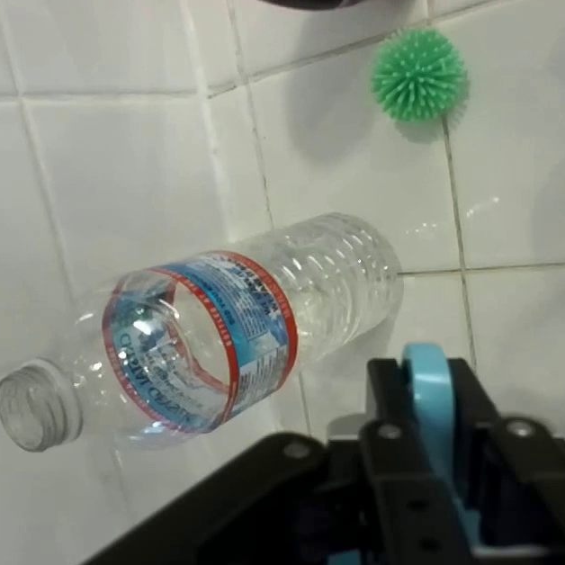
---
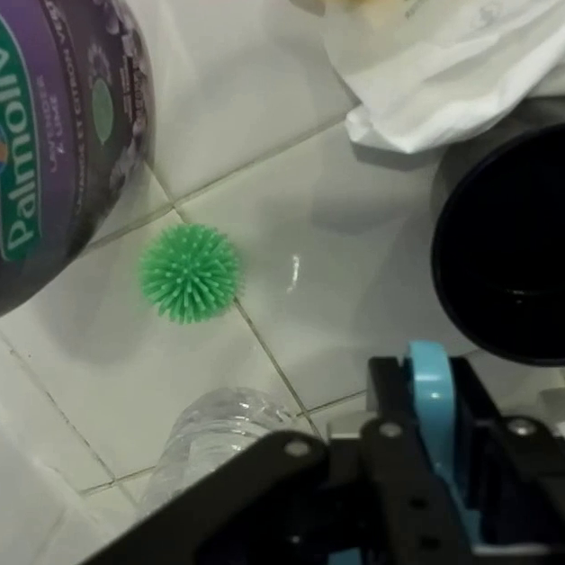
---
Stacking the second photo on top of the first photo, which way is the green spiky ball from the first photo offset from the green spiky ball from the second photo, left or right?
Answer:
right
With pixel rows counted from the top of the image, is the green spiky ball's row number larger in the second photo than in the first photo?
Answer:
yes
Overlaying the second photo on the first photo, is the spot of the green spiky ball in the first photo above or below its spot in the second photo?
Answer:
above
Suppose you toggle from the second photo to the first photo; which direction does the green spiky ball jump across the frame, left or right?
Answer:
right
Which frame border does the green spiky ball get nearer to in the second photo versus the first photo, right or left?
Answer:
left
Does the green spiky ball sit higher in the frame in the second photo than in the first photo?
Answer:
no
